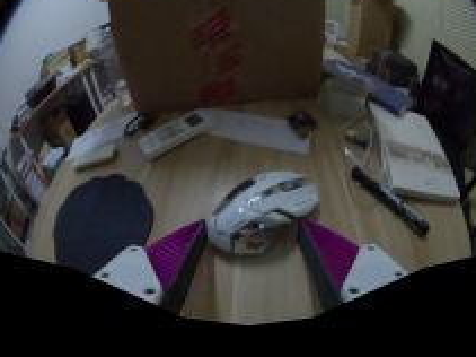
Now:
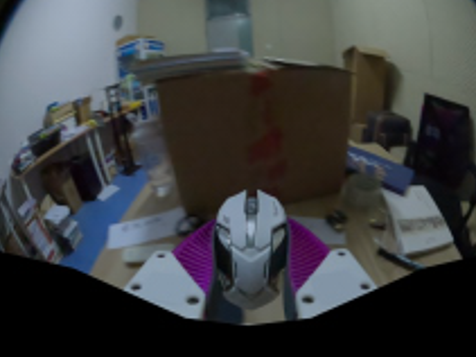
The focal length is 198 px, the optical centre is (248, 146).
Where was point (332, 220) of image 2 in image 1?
[295, 122]
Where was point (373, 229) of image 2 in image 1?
[350, 143]
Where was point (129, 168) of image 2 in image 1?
hidden
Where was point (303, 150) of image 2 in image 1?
[260, 35]
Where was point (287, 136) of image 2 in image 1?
[238, 18]
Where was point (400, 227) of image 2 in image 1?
[389, 150]
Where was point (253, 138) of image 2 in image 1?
[198, 21]
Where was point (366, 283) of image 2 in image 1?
on the gripper
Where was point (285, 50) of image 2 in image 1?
out of view
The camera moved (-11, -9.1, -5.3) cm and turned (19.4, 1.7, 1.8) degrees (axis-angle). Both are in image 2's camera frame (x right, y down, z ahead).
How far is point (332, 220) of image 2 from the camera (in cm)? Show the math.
In image 1: (295, 122)
Lens distortion: too large to triangulate
Depth by eye: about 37.7 cm
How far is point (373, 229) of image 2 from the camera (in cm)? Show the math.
In image 1: (350, 143)
Lens distortion: too large to triangulate
Depth by eye: about 33.8 cm
